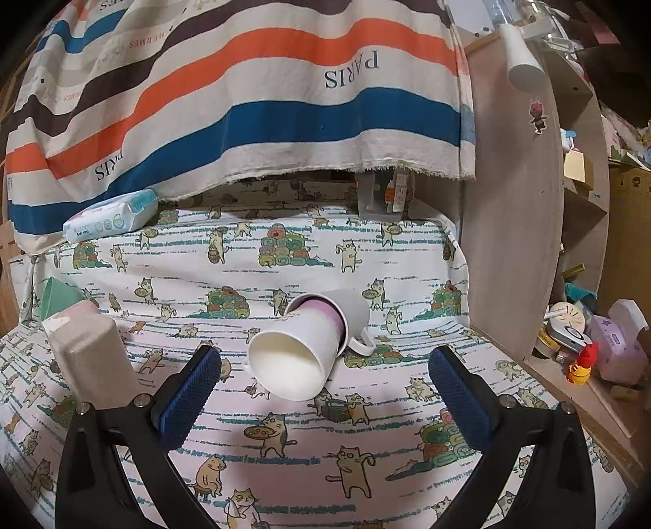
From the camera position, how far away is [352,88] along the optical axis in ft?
0.99

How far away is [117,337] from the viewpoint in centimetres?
14.8

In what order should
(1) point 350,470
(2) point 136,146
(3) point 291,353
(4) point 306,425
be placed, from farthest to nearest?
(2) point 136,146, (3) point 291,353, (4) point 306,425, (1) point 350,470

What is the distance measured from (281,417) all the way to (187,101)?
0.47 m

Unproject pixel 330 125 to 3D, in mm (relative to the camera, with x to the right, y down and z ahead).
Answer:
(9, -235, 345)

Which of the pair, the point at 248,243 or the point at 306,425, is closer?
the point at 306,425

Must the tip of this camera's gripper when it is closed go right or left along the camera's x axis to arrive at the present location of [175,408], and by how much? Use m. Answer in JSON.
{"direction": "left", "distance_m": 0.051}

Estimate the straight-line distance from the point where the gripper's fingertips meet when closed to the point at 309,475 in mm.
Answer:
113

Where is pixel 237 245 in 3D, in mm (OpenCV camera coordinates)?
(-130, -43, 350)

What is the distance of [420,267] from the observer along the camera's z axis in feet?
1.34

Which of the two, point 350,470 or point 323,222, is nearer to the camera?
point 350,470

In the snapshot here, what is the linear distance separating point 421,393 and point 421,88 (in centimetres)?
39.3

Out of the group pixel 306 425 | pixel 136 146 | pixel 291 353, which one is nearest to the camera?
pixel 306 425

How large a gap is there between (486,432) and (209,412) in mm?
229

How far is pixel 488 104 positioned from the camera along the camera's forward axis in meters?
0.26

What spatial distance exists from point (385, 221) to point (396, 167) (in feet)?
0.35

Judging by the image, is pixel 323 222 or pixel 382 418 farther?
pixel 323 222

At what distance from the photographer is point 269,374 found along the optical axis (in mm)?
237

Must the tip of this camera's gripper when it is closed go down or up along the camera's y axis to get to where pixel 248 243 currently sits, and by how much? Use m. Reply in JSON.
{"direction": "up", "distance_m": 0.082}

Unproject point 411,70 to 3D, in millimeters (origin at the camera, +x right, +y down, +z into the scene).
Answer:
(123, -291, 251)

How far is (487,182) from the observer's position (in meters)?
0.31

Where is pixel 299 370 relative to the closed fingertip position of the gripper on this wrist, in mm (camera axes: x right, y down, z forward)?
(-29, 66, 123)

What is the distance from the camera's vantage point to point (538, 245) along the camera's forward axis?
23.3 cm

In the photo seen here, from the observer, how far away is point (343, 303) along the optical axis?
0.29 metres

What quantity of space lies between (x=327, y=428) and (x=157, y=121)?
52.1cm

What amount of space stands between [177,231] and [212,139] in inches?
6.18

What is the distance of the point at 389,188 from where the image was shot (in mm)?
352
